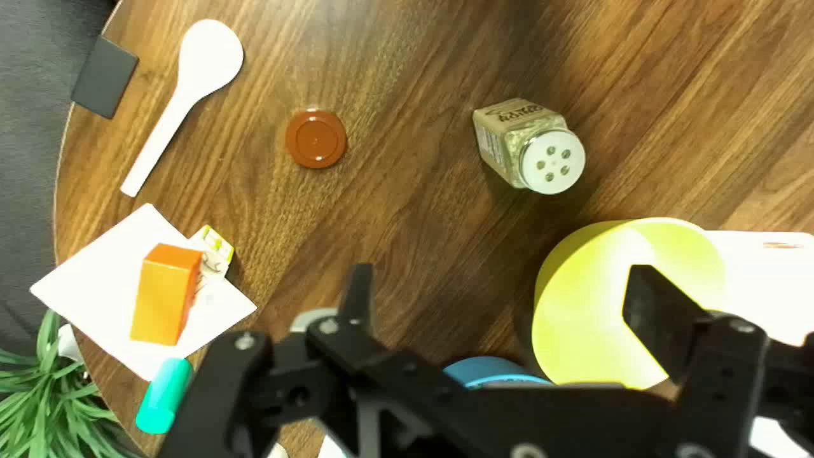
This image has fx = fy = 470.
Which is nearer the left edge of the frame, the spice bottle seen at (530,147) or the orange block seen at (170,266)?
Answer:
the orange block
After swapping the positions of the brown cap seen at (315,132) and the orange block seen at (170,266) in an editor, which side of the brown cap seen at (315,132) is the orange block seen at (170,266) on, right or left?
Answer:
right
The spice bottle seen at (530,147) would linger in the frame longest under a pan in which direction, left or right?
Answer:
right
